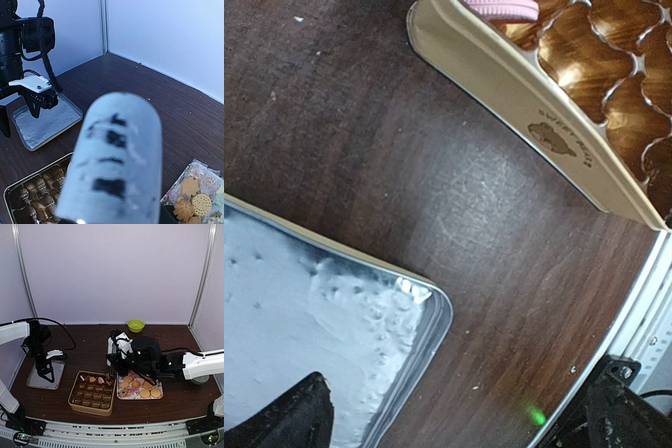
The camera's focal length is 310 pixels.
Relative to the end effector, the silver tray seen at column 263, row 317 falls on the left.
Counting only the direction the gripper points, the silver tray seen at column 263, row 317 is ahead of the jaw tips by 47 mm.
